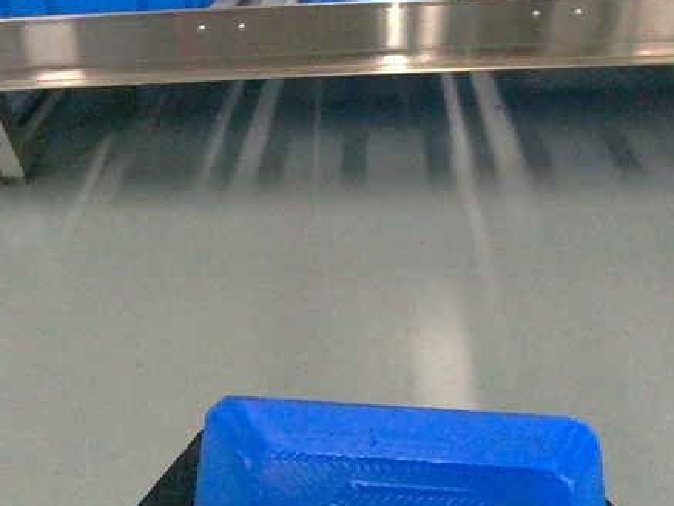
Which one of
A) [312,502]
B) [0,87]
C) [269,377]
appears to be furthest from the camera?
[0,87]

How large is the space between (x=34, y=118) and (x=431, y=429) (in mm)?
1530

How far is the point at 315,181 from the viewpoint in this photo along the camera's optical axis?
48.89 inches

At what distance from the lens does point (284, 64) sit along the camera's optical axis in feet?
3.074

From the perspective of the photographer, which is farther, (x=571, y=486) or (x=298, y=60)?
(x=298, y=60)

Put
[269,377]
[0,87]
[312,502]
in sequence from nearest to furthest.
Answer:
[312,502]
[269,377]
[0,87]

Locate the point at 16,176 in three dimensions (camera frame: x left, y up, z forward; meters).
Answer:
(0.659, 0.157, 1.270)

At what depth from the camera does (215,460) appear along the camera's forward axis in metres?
0.067

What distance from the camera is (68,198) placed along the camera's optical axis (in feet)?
4.074

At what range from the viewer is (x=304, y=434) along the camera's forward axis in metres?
0.066

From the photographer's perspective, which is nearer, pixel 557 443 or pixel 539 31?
pixel 557 443

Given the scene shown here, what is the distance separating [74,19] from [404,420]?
3.293 feet

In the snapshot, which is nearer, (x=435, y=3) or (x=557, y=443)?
(x=557, y=443)

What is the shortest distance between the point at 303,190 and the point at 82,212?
0.429 metres

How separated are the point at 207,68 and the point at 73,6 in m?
0.214

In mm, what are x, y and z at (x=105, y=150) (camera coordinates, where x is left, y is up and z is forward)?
(518, 229, 1394)

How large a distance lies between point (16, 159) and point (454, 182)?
0.870 meters

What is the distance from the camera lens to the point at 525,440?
2.62 inches

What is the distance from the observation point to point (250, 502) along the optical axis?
0.061 meters

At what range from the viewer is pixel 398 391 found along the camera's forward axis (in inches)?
32.85

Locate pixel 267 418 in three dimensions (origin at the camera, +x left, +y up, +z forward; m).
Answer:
(0.008, -0.019, 0.068)

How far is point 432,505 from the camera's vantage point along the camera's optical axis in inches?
2.44
